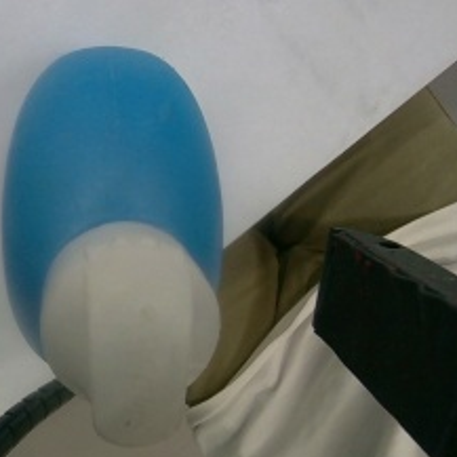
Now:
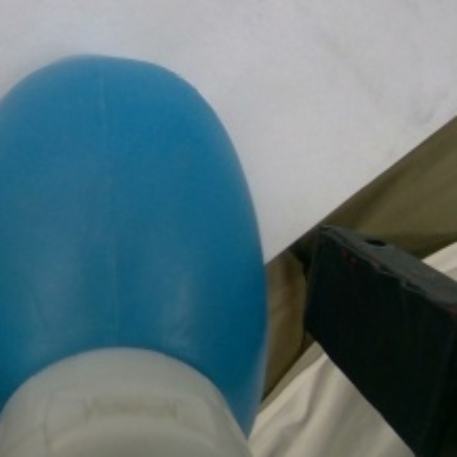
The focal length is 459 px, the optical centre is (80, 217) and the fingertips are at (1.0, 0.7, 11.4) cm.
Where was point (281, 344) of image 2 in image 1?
[253, 317]
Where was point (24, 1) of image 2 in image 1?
[32, 5]
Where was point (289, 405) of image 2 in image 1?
[262, 373]
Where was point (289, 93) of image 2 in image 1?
[256, 87]
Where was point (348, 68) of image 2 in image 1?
[306, 66]
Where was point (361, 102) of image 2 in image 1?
[317, 95]
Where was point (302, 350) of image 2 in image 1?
[276, 320]
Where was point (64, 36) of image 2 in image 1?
[66, 37]
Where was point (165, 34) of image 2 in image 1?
[152, 35]
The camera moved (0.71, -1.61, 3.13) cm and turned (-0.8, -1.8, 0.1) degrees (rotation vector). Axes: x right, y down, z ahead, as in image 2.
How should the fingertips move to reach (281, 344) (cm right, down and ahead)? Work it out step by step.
Same point in image 1: (253, 317)
Lens distortion: small
With the camera's turn undone = (253, 317) rotated by (0.8, 1.8, -0.1) degrees = (269, 311)
Shift in y = 311 - 344 = -33 px
Pixels from centre = 311 - 217 = 94 px
Depth = (focal length · move down - pixels from centre · move ahead) / shift = (459 · (-1.61) - 94 · 3.13) / (-33) = (-738.99 - 294.22) / (-33) = -1033.21 / (-33) = 31.3 cm
Right of the camera = (x - centre x) · depth / focal length = (281 - 80) · 31.3 / 459 = 13.7 cm
Down from the camera = (y - centre y) · depth / focal length = (344 - 217) · 31.3 / 459 = 8.7 cm
From the fingertips = (right, down, depth) - fingertips = (13.7, 8.7, 31.3) - (1.0, 0.7, 11.4) = (12.7, 8.0, 19.9) cm
Is that point where the fingertips would close? no
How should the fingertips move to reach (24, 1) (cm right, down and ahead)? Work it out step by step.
Same point in image 1: (32, 5)
Lens distortion: small
With the camera's turn undone = (32, 5) rotated by (0.8, 1.8, -0.1) degrees = (46, -2)
Shift in x = 46 - 24 = 22 px
Pixels from centre = 46 - 80 = -34 px
Depth = (focal length · move right - pixels from centre · move ahead) / shift = (459 · 0.71 - (-34) · 3.13) / 22 = (325.89 - (-106.42)) / 22 = 432.31 / 22 = 19.7 cm
Right of the camera = (x - centre x) · depth / focal length = (24 - 80) · 19.7 / 459 = -2.4 cm
Down from the camera = (y - centre y) · depth / focal length = (1 - 217) · 19.7 / 459 = -9.3 cm
From the fingertips = (right, down, depth) - fingertips = (-2.4, -9.3, 19.7) - (1.0, 0.7, 11.4) = (-3.4, -10.0, 8.3) cm
Is that point where the fingertips would close? no
